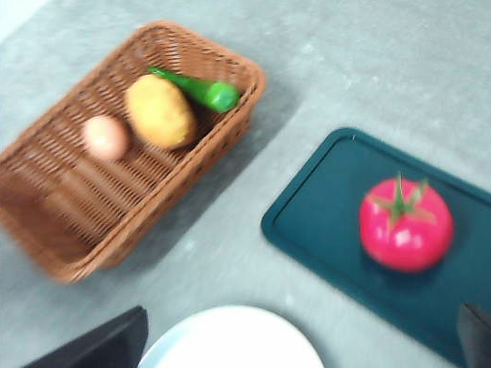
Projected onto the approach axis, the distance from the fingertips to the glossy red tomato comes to 8.5 in.
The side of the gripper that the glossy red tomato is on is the right.
